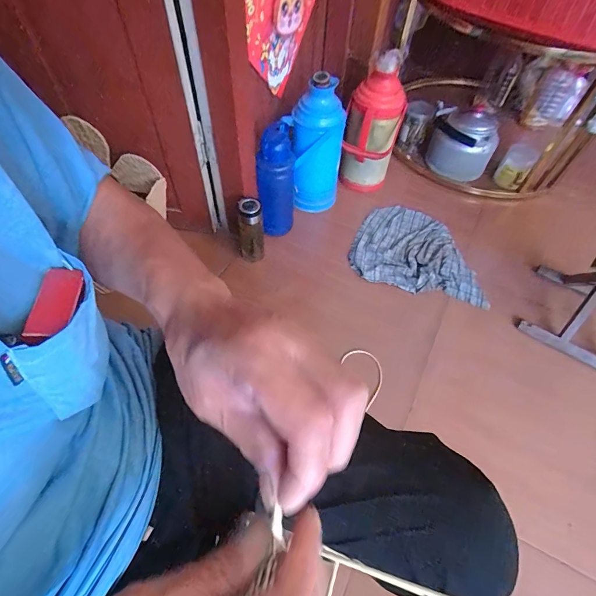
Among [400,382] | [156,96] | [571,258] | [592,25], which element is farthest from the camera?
[592,25]

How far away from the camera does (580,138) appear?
1.151m

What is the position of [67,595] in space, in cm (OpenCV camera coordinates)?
(-15.9, 20.5, 24.6)

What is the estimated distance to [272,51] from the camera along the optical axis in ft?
2.786

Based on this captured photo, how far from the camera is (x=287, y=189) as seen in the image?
0.928 meters

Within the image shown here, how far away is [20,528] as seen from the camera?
9.32 inches

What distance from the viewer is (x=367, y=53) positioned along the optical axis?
101.2 centimetres

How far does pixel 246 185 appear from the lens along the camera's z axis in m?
0.886

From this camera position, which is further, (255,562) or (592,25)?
(592,25)

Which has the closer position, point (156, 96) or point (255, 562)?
point (255, 562)

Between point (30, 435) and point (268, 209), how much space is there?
817 mm

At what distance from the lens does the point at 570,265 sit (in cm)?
107.8

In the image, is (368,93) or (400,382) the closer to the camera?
(400,382)

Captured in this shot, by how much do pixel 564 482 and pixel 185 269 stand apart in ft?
2.973

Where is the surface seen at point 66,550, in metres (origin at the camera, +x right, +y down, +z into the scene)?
(-0.158, 0.172, 0.243)

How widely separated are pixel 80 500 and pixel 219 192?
2.633 ft

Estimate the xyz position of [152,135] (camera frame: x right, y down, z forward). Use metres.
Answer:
(-0.326, -0.365, 0.803)

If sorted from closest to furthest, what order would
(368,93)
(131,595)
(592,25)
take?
(131,595) < (368,93) < (592,25)

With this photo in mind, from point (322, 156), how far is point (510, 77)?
118.2 cm

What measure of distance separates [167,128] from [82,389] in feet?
2.326

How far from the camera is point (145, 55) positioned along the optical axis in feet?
2.194

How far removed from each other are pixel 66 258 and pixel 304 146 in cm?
80.9

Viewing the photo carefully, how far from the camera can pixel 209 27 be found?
63.4 centimetres
